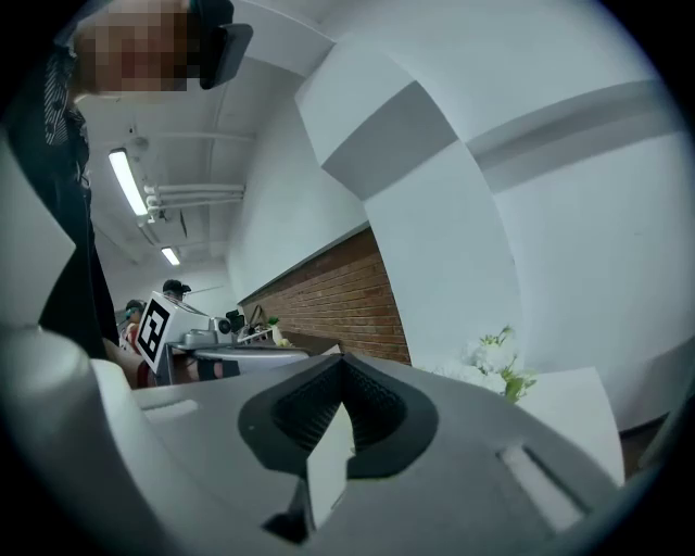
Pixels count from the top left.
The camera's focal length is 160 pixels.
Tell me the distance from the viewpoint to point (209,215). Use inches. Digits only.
88.3
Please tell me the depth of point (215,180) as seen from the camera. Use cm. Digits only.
161.4
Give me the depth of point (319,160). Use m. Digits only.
0.479
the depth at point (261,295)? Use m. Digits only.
2.419
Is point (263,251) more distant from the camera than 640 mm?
yes
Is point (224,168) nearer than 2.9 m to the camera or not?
yes
